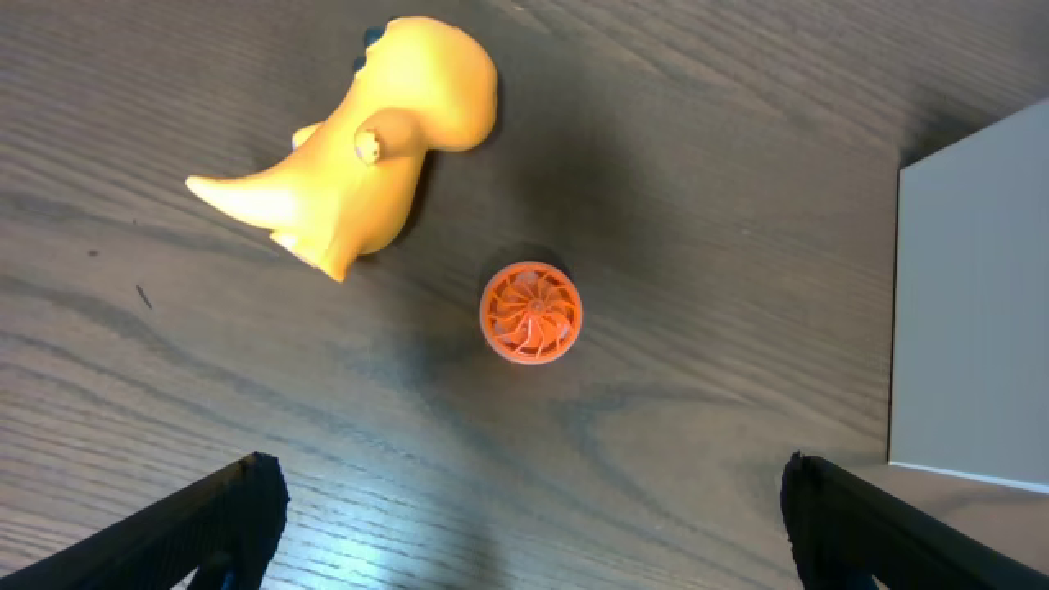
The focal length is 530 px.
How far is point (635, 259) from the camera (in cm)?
30.4
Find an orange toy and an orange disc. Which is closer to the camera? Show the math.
Orange toy: pixel (330, 197), depth ~ 22.4 cm
Orange disc: pixel (530, 297), depth ~ 26.3 cm
Comparison: 22.4 < 26.3
Closer to the camera: orange toy
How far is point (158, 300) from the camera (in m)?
0.262
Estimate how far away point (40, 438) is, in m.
0.245
